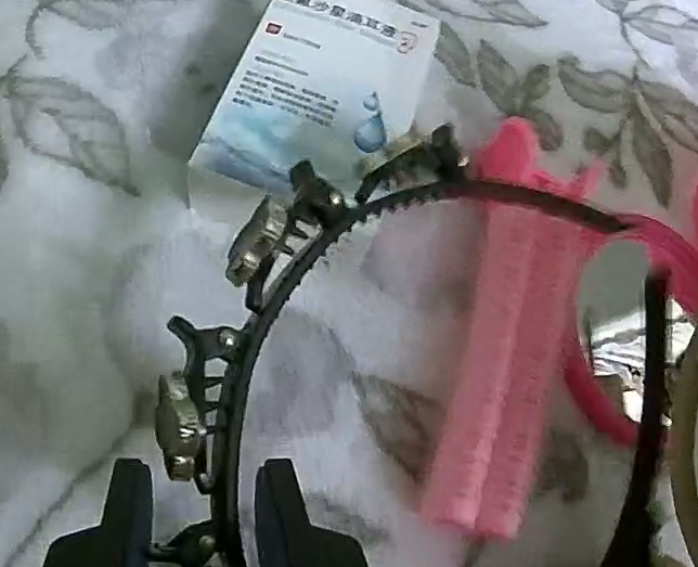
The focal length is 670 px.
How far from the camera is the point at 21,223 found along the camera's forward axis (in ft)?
0.505

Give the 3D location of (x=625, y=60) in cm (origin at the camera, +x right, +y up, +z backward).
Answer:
(10.8, 8.2, -22.6)

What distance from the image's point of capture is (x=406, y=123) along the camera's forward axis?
0.522 feet

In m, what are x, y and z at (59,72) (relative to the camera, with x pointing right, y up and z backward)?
(-0.081, 0.062, -0.172)

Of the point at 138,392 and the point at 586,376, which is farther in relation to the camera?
the point at 586,376

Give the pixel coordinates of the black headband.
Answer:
(254, 346)

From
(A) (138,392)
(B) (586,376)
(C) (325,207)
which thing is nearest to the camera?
(C) (325,207)

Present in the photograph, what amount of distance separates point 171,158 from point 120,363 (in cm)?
5.7

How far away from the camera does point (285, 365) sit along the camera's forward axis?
0.515 ft

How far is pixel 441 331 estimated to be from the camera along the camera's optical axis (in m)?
0.170

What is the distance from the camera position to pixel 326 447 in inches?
6.02

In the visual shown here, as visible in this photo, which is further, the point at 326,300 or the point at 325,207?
the point at 326,300

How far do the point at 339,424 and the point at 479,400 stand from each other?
0.034 m

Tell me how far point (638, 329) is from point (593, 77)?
90 mm

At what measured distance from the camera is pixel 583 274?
18.6cm

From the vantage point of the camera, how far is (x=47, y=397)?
0.141 metres

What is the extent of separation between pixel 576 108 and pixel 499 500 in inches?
5.20

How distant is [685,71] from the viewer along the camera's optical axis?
0.234 m
